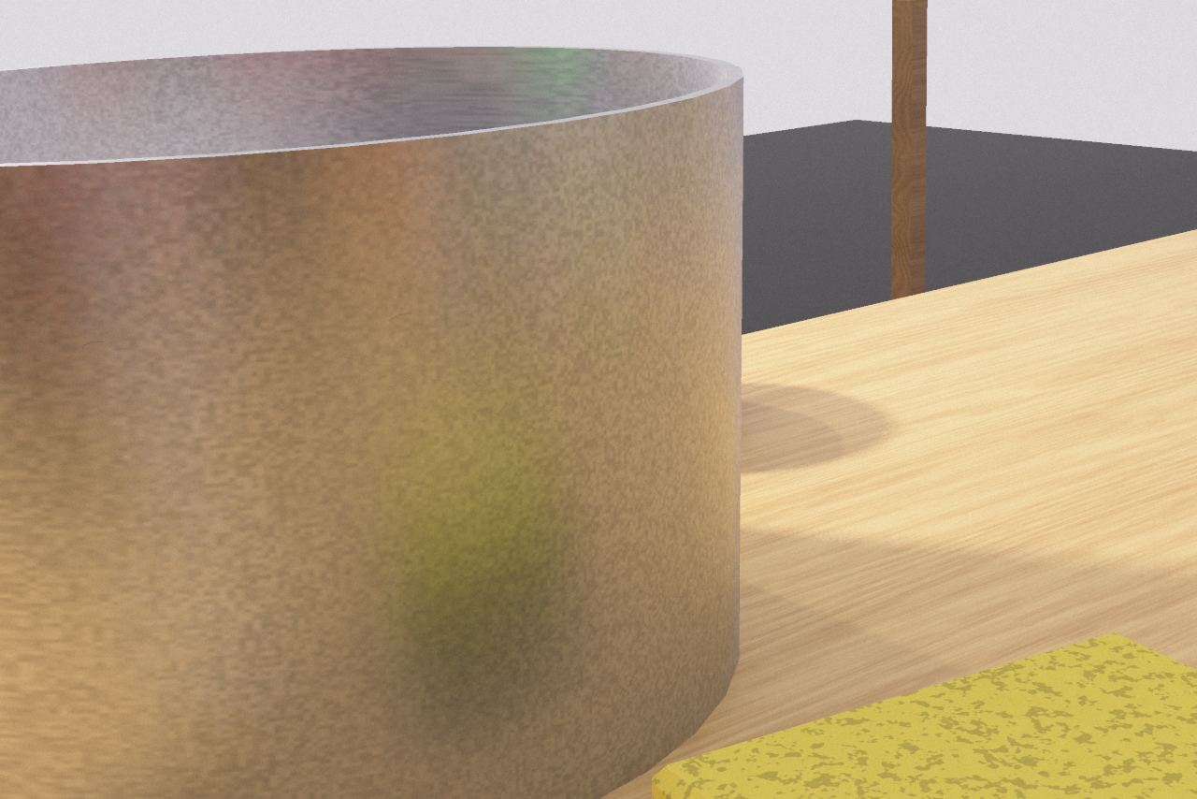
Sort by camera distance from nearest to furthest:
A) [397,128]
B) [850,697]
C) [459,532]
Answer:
[459,532] < [850,697] < [397,128]

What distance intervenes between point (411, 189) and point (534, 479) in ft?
0.168

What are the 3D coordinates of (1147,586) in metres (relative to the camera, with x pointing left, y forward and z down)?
(-0.119, 0.381, 0.040)

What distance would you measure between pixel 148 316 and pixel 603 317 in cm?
7.1

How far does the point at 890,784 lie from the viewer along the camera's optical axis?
0.230 meters

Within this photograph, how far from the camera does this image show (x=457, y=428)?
265 millimetres

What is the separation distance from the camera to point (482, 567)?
0.273 metres

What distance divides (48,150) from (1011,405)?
27.8 cm

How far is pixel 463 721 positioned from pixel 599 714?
28mm

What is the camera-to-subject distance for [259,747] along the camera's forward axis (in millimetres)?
268

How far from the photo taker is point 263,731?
0.267 meters

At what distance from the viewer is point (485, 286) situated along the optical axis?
10.32 inches

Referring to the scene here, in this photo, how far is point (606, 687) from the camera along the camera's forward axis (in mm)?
296

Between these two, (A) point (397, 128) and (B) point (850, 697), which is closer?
(B) point (850, 697)

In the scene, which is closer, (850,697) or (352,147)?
(352,147)

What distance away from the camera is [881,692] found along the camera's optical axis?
0.336m

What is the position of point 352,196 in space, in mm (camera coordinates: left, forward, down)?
(35, 249, -29)

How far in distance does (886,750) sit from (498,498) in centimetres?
7.1

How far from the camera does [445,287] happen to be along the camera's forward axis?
259mm

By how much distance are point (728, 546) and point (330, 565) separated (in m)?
0.095

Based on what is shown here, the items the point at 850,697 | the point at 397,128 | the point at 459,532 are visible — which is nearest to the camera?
the point at 459,532

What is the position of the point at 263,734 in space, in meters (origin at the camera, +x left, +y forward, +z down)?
(0.051, 0.267, 0.051)

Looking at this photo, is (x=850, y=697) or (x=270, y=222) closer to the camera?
(x=270, y=222)
